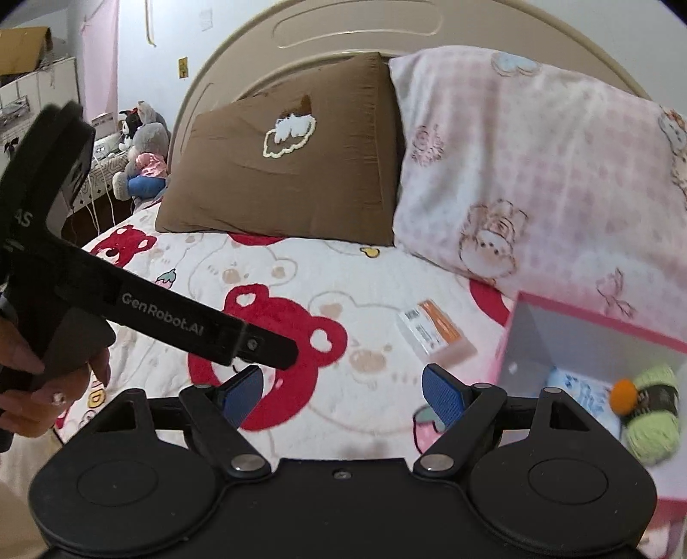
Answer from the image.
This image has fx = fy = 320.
estimated depth of pixel x=352, y=31 - 18.6 in.
pixel x=250, y=31 z-depth - 22.7 in.
pixel x=467, y=276 farther than pixel x=542, y=157 by - 5.7 in.
nearer to lens (pixel x=487, y=176 / pixel x=96, y=433) - Pixel x=96, y=433.
pixel x=212, y=534 distance to camera - 1.5 in.
Euclidean distance pixel x=250, y=31 to pixel x=212, y=534 - 36.1 in.
